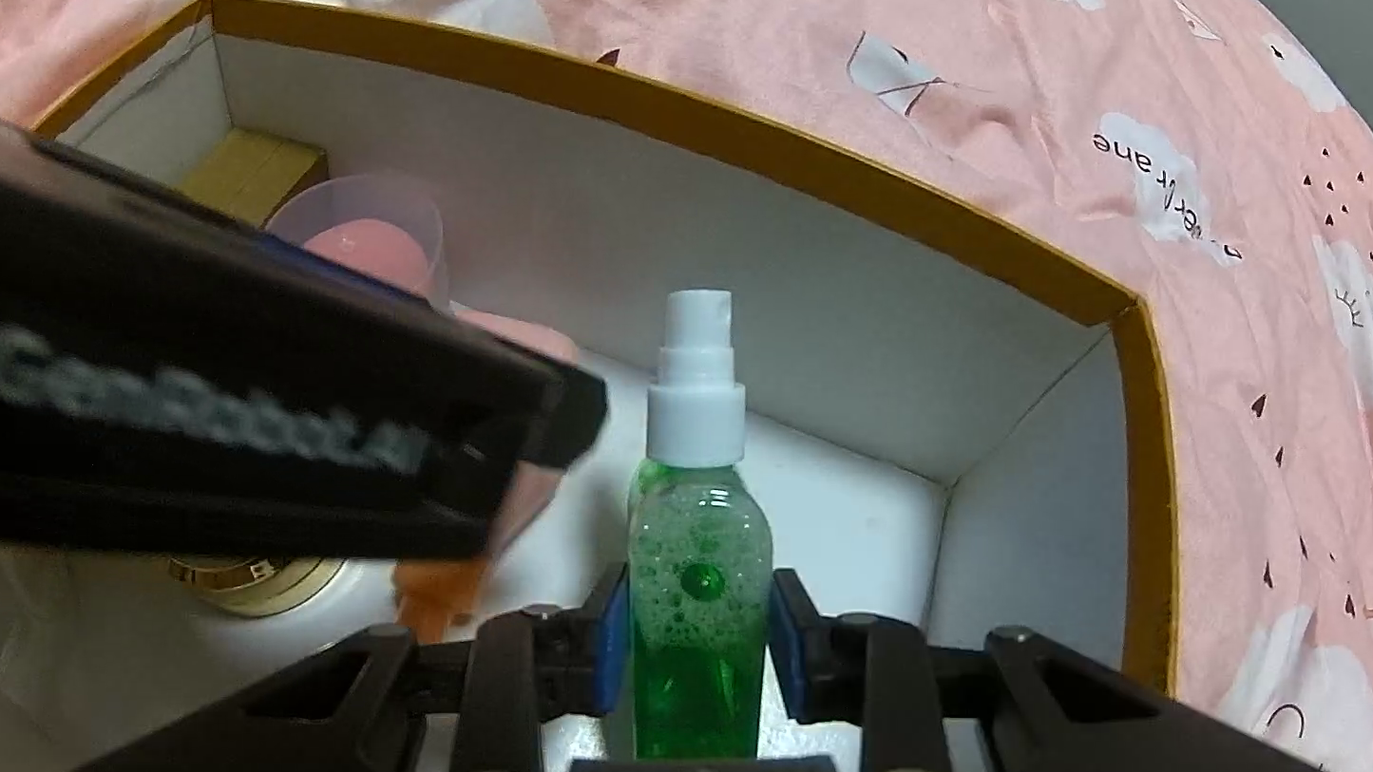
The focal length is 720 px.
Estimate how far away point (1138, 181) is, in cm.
40.0
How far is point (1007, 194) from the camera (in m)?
0.272
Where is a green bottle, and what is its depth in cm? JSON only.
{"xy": [701, 540], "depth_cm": 12.7}
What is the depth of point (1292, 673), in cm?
24.8
